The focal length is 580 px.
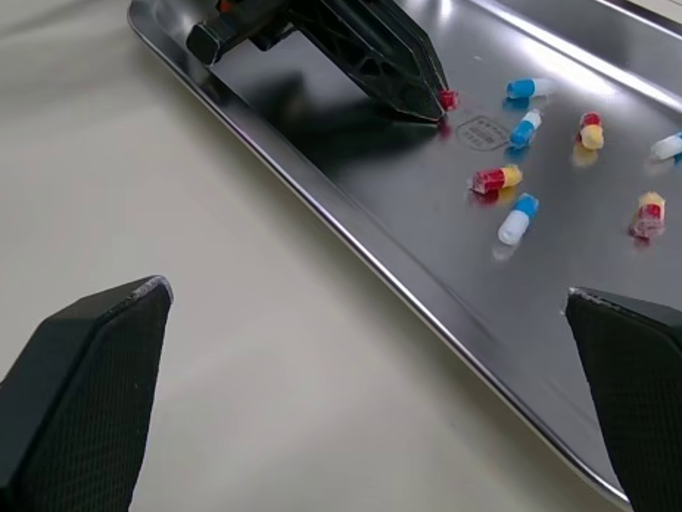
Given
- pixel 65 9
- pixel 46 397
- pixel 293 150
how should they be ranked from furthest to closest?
pixel 65 9
pixel 293 150
pixel 46 397

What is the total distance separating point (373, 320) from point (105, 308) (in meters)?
0.115

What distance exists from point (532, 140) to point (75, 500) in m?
0.228

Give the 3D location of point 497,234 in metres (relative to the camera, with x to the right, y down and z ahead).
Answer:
(0.055, -0.007, 0.205)

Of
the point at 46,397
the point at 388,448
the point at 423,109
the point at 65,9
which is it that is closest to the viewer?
the point at 46,397

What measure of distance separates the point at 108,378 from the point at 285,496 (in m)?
0.084

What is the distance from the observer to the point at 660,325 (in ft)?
0.249

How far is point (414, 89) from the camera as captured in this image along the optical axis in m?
0.236

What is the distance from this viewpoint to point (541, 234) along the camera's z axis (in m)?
0.207

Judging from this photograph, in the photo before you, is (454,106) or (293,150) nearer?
(293,150)

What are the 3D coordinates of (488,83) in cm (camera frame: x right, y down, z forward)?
(7.0, -8.3, 27.6)

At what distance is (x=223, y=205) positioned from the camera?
216 mm

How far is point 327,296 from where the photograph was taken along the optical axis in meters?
0.189

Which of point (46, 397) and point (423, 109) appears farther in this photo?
point (423, 109)

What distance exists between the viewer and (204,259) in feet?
0.643

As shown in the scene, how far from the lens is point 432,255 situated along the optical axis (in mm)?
193

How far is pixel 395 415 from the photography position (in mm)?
159

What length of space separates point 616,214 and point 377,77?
0.108 m

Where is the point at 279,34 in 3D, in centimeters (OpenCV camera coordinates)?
(-2.7, -9.5, 24.5)

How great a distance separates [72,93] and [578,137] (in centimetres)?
23.0

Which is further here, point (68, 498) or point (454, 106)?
point (454, 106)

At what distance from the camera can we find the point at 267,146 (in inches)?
7.56
